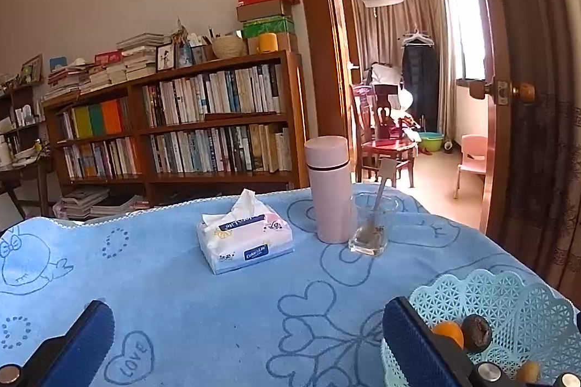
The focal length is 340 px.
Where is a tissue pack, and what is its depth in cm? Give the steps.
Location: (245, 239)
Edge pixels: (199, 243), (280, 216)
Size in the image = √((280 - 199)² + (243 - 216)²) = 85 px
True size ≈ 12.9 cm
Depth = focal length × true size / size in the image = 340 × 12.9 / 85 = 51.6 cm
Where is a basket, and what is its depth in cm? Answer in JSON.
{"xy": [520, 310], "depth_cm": 25.7}
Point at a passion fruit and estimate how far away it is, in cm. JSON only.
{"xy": [478, 330], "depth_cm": 25.6}
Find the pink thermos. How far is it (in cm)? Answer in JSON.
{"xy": [329, 190], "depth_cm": 48.2}
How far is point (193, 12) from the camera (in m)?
1.468
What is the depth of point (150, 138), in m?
1.699
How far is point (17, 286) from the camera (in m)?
0.426
